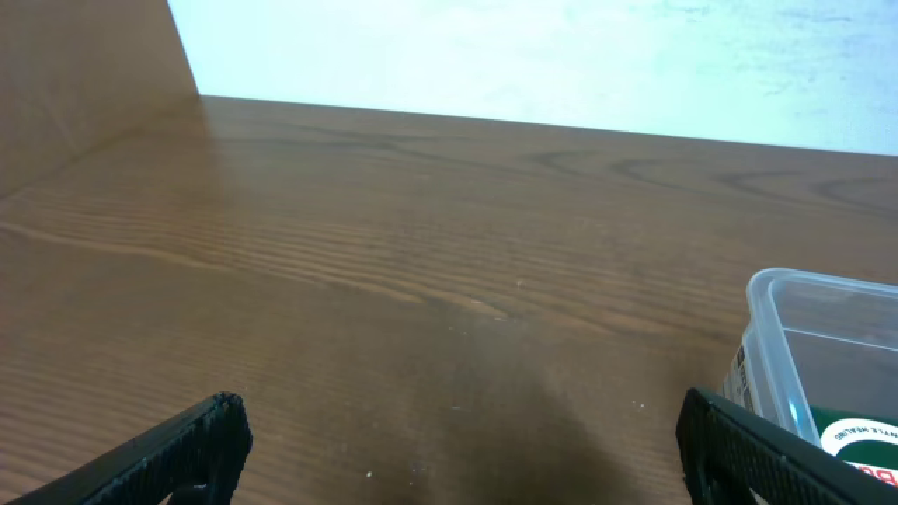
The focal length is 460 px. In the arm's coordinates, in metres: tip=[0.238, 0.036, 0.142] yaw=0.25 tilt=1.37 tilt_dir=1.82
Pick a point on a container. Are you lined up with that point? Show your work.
Container: pixel (828, 320)
Spot straight below the gripper: below the picture
Offset right in the picture ~ 0.186 m
Offset up in the picture ~ 0.102 m
Picture right, in the arm's axes = (cos(yaw), sin(yaw)) = (cos(0.25), sin(0.25)) = (0.969, 0.247)
Picture up, in the arm's axes = (-sin(yaw), cos(yaw)) = (-0.247, 0.969)
Move = offset right * picture right + offset up * picture up = 0.186 * (0.969, 0.247) + 0.102 * (-0.247, 0.969) = (0.155, 0.145) m
Target = tip + move = (0.238, 0.036) + (0.155, 0.145) = (0.393, 0.181) m
Length of the move = sqrt(0.155**2 + 0.145**2) = 0.212 m
Lined up (within 0.02 m)? 0.212 >= 0.02, so no
